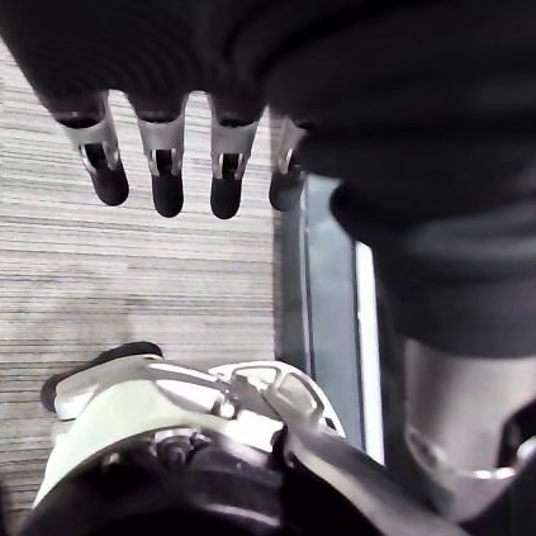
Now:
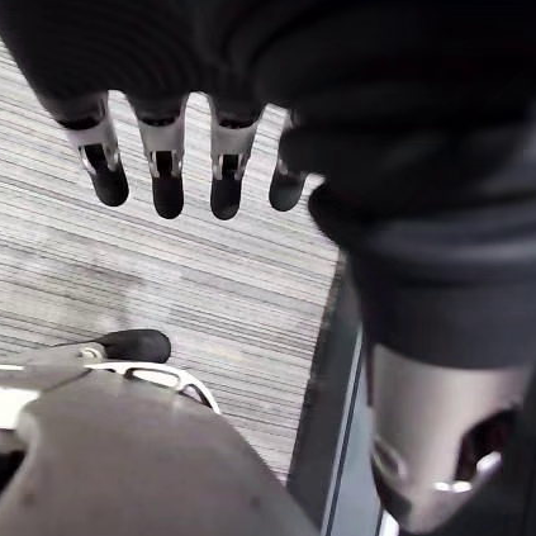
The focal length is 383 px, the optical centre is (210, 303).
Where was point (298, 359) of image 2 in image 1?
[257, 315]
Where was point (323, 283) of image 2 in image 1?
[264, 239]
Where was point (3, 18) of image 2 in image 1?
on the gripper
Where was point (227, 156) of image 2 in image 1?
on the gripper
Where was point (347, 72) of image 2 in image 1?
on the gripper
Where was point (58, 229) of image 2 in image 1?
out of view
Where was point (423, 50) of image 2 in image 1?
on the gripper
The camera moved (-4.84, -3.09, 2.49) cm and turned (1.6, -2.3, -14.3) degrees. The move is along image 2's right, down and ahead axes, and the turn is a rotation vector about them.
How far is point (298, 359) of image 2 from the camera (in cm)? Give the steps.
In image 1: (257, 315)
Lens distortion: small
With the camera's turn undone = (257, 315) rotated by (-1.6, 2.3, 14.3) degrees = (267, 339)
Disparity in x = 267 - 298 = -31 px
Pixels from centre = 267 - 210 = 57 px
Depth = (focal length * move right - pixels from centre * move ahead) / disparity = (383 * (-4.84) - 57 * 2.49) / (-31) = (-1853.72 - 141.93) / (-31) = -1995.65 / (-31) = 64.4 cm
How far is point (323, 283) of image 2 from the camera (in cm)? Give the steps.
In image 1: (264, 239)
Lens distortion: small
With the camera's turn undone = (264, 239) rotated by (-1.6, 2.3, 14.3) degrees = (292, 267)
Disparity in x = 292 - 323 = -31 px
Pixels from centre = 292 - 210 = 82 px
Depth = (focal length * move right - pixels from centre * move ahead) / disparity = (383 * (-4.84) - 82 * 2.49) / (-31) = (-1853.72 - 204.18) / (-31) = -2057.9 / (-31) = 66.4 cm
